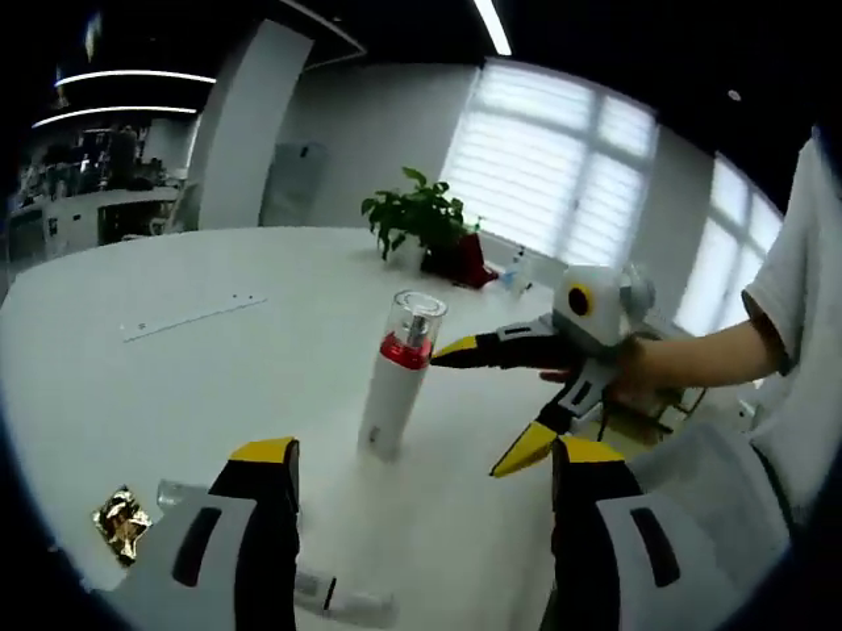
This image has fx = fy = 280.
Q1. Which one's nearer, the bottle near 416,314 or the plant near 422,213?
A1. bottle

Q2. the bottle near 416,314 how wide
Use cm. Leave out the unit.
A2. 4.0

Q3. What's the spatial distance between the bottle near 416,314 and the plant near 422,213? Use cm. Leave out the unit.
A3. 73.7

